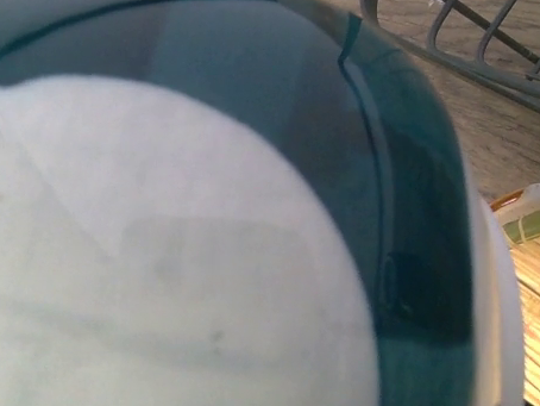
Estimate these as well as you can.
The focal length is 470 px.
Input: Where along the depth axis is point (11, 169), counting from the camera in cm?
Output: 5.8 cm
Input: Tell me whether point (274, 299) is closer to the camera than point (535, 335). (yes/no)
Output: Yes
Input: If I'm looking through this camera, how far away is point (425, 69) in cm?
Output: 28.7 cm
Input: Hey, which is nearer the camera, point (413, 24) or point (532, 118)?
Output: Point (532, 118)
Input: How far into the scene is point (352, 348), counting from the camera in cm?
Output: 6.1 cm
